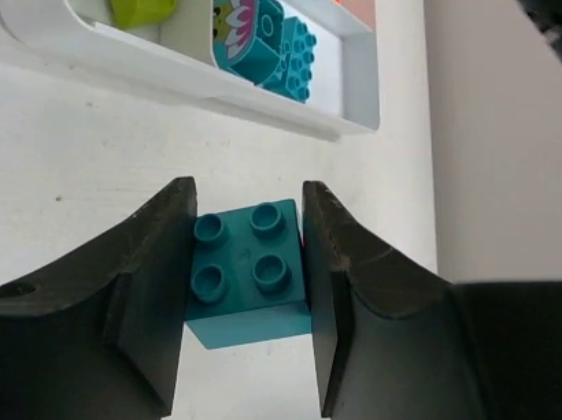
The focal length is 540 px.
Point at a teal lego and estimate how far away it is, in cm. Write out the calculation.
Position in the image: (248, 270)
Endpoints: (234, 209), (250, 342)
Apparent span = √((250 − 234)² + (342 − 209)²) = 134 px
Actual span ≈ 3.6 cm
Distance = focal length × actual span / apparent span = 540 × 3.6 / 134 = 14.5 cm
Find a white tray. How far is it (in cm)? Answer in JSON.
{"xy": [43, 30], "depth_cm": 22.0}
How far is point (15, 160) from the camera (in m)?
0.23
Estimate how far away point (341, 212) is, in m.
0.12
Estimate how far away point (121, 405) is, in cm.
7.6
